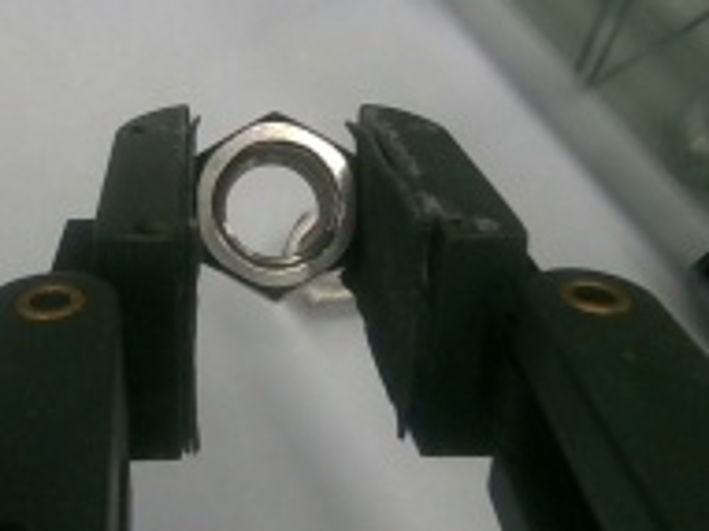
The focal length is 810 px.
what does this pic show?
A black two-jaw gripper is holding a metal hex nut over a pale surface.
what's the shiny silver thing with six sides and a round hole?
A metal hex nut.
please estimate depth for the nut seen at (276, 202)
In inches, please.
Around 7.3 inches
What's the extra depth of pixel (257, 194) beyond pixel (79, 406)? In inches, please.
Around 5.0 inches
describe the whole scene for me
Two black gripper jaws, each on a black link with a brass-coloured ring, hold a silver hex nut between them. Below is a plain whitish surface, with a small pale object partly visible behind the nut. The top right corner shows a blurry, darker greenish background past the edge of the surface.
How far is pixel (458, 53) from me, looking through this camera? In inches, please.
Around 7.7 inches
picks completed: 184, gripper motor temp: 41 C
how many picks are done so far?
184 picks have been completed.
